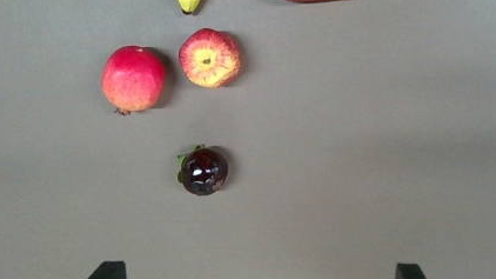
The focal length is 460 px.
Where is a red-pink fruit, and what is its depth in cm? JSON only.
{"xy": [135, 71], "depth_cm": 53.2}
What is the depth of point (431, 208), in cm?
60.5
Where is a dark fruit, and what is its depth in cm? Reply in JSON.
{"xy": [203, 173], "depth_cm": 56.6}
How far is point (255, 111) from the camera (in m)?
0.60
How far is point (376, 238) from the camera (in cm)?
61.7
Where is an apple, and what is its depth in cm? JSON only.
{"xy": [208, 55], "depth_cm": 52.6}
